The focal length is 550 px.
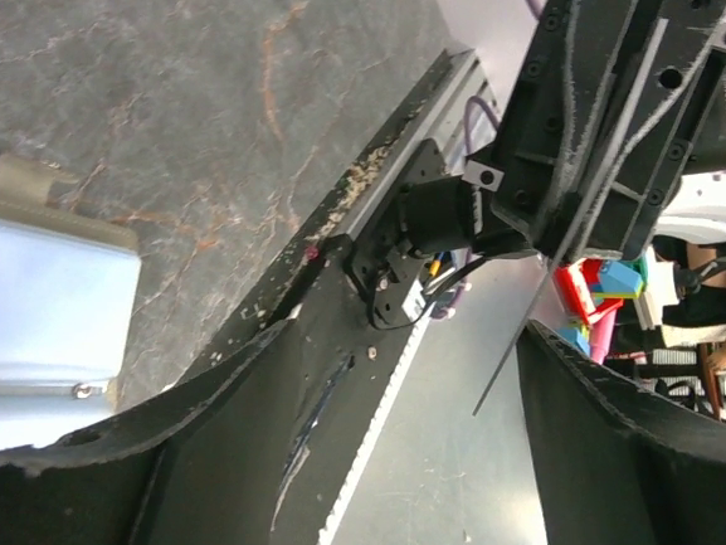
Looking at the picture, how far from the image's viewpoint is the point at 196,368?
1.011 ft

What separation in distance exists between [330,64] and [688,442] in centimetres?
41.8

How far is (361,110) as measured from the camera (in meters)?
0.461

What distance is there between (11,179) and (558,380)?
0.786 feet

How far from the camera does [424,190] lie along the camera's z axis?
455mm

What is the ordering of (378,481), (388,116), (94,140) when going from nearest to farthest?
1. (94,140)
2. (378,481)
3. (388,116)

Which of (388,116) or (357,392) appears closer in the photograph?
(357,392)

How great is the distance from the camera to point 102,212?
27.6cm

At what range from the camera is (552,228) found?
0.143 meters

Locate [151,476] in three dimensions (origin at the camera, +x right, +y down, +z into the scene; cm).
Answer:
(-2.5, 2.4, 6.7)

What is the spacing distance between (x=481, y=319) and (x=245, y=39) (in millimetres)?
371

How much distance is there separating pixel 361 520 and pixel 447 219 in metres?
0.236

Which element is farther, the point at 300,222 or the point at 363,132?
the point at 363,132

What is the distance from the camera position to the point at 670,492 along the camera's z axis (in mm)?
59

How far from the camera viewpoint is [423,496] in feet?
1.525

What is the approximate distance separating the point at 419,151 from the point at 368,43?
4.21 inches

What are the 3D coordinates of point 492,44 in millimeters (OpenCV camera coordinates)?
(162, -284, 661)

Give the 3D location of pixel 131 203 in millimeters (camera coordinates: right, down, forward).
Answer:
(-117, -35, 288)

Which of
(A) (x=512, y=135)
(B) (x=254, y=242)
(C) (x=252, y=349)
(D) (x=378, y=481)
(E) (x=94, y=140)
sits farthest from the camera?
(D) (x=378, y=481)

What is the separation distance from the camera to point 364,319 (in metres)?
0.425

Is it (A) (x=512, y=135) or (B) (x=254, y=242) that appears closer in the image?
(A) (x=512, y=135)

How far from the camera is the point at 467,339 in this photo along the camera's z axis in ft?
1.843

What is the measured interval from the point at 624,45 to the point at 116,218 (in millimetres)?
240
